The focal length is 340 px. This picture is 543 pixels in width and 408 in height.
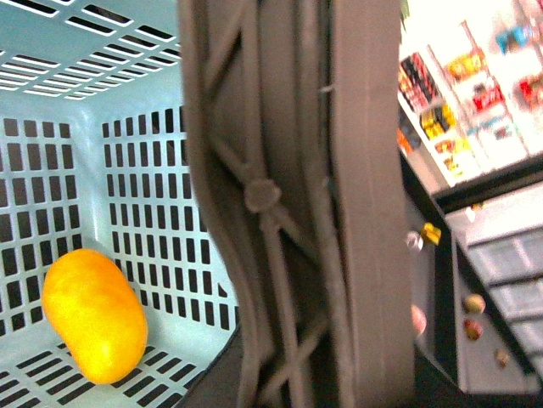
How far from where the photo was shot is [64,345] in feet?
0.956

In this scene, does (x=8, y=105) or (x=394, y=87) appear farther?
(x=8, y=105)

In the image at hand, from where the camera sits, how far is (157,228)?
0.301 metres

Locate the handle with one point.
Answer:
[297, 205]

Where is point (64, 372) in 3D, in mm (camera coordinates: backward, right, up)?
(-267, -165, -131)

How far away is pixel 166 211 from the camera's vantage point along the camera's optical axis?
0.970ft

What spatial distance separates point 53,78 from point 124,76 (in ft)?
0.157

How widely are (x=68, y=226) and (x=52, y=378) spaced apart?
12.4cm

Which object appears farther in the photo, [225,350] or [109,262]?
[109,262]

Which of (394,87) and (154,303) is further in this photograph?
(154,303)

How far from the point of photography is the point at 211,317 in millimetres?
292

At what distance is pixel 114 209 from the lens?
31.7 cm

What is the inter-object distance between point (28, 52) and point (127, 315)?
191 mm

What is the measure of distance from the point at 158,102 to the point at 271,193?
243 millimetres

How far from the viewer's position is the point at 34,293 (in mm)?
282

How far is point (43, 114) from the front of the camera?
0.916 ft

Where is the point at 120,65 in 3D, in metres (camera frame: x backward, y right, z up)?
(-0.230, -0.104, 0.098)

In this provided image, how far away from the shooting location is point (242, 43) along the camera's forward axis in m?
0.068
